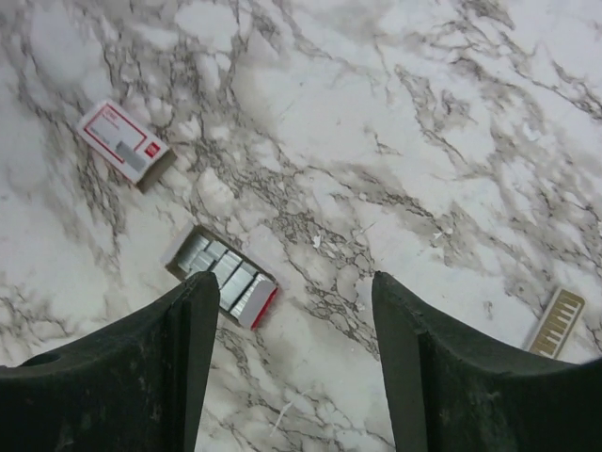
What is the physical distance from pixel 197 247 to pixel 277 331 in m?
0.082

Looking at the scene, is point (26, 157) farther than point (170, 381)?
Yes

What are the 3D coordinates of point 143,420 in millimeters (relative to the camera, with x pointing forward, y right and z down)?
(82, -32, 39)

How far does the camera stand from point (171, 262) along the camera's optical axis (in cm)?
28.8

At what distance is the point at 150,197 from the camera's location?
308mm

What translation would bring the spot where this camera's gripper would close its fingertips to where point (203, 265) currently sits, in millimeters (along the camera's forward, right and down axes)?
(137, -65, 7)

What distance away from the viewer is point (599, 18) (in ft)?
1.050

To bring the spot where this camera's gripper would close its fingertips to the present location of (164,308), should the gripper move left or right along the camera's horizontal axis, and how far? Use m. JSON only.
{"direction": "left", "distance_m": 0.032}

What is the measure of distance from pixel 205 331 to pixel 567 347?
256 mm

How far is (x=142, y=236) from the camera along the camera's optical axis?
302mm

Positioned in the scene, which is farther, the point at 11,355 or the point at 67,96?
the point at 67,96

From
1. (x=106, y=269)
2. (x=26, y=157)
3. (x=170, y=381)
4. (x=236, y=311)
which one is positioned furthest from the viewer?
(x=26, y=157)

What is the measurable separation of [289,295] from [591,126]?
0.259 metres

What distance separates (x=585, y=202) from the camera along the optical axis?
0.290 metres

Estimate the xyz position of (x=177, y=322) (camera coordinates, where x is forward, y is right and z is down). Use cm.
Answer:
(10.3, -3.1, 2.4)

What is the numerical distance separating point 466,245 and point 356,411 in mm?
137

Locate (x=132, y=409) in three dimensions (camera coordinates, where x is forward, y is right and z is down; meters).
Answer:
(0.077, -0.032, 0.035)

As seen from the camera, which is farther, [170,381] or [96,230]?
[96,230]

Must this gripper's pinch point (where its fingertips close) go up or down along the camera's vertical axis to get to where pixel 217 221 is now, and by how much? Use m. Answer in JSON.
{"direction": "up", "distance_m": 0.023}

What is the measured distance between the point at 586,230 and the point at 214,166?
0.274 meters

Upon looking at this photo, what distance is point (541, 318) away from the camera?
272 millimetres

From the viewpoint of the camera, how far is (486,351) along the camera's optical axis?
0.074m

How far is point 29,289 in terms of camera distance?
0.298m

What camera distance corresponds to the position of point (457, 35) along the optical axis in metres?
0.323

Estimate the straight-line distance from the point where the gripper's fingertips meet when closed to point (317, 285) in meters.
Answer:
0.141

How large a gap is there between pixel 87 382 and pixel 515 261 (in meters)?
0.288

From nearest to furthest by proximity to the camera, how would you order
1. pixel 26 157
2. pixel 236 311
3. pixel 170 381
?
pixel 170 381
pixel 236 311
pixel 26 157
